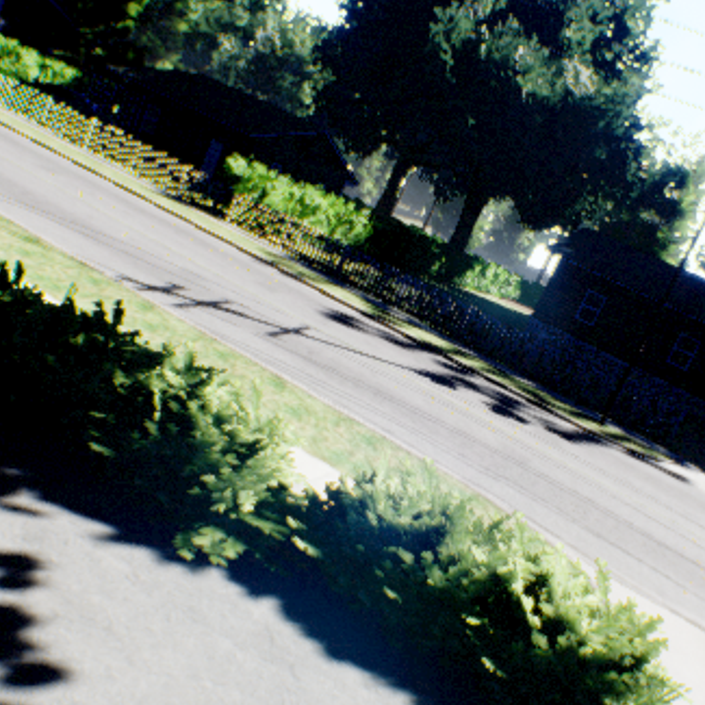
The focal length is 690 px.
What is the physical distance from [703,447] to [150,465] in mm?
22893

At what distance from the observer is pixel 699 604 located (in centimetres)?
871

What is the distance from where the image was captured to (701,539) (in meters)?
11.9

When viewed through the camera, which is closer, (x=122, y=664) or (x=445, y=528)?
(x=122, y=664)

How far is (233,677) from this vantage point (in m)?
4.59

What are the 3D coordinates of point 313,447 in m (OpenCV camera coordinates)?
(-0.41, 1.17, 8.63)

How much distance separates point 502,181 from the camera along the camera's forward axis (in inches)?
1605

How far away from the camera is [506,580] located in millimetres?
5422

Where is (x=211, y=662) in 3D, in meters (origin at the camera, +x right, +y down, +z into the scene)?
(-0.87, 2.02, 4.66)

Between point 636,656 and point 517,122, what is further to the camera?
point 517,122

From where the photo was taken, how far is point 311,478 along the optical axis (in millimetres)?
7763

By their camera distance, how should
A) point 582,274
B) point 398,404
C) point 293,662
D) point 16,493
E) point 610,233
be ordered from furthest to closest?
point 610,233
point 582,274
point 398,404
point 16,493
point 293,662

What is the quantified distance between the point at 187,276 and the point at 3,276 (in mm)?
7543

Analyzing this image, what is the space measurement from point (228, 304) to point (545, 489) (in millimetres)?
7356

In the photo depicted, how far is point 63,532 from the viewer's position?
5471mm

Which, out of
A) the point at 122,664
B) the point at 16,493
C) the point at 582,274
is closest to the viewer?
the point at 122,664

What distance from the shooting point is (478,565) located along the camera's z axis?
530 centimetres

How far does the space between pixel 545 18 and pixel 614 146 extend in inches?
442

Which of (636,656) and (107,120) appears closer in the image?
(636,656)

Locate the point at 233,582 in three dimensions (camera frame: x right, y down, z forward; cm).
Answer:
(-88, 180, 558)

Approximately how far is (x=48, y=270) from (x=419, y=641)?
8.62 meters

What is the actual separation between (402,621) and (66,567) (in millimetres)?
2494

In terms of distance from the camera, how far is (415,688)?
507 cm
